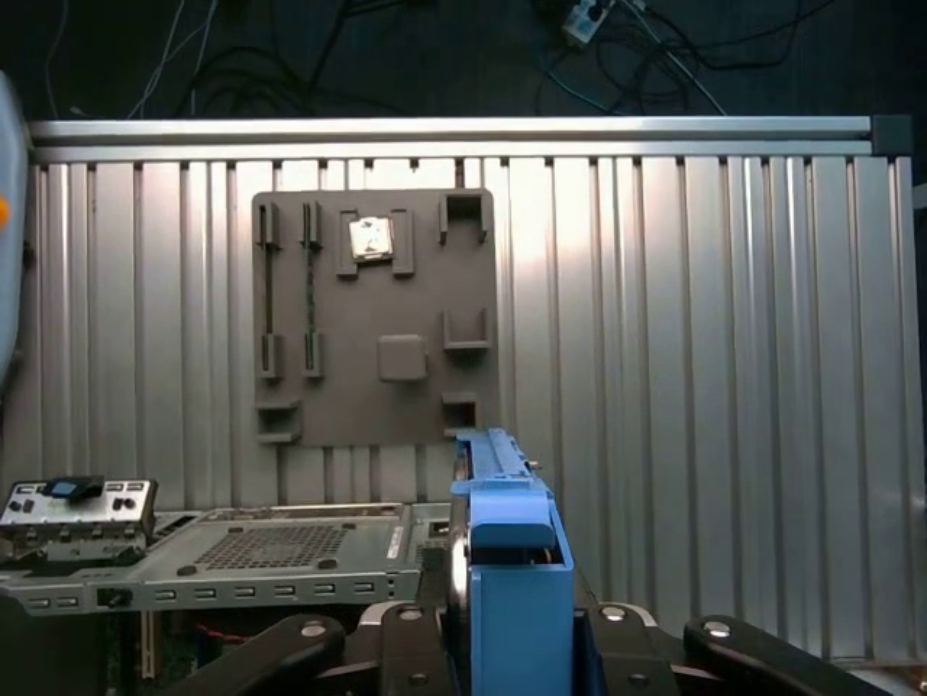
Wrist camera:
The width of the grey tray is 20.4cm.
